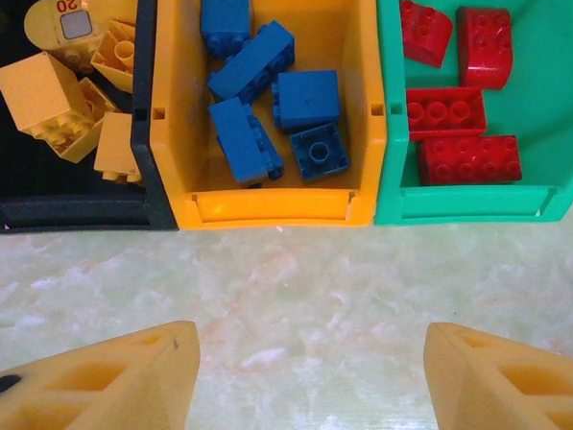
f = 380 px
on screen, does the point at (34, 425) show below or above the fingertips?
Below
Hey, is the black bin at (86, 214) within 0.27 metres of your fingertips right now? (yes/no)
Yes
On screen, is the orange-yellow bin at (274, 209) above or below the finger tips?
Above
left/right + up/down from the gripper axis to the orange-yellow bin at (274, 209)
Left 2.4 centimetres and down 4.4 centimetres
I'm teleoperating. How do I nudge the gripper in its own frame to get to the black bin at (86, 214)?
Left 13.7 centimetres, down 4.6 centimetres and forward 12.3 centimetres
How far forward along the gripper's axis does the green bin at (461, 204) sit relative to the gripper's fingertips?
13.3 centimetres
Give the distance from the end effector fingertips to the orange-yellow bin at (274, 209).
13.6 centimetres
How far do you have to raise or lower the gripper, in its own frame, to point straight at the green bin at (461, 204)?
Down 4.3 centimetres
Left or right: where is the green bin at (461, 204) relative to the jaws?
Right
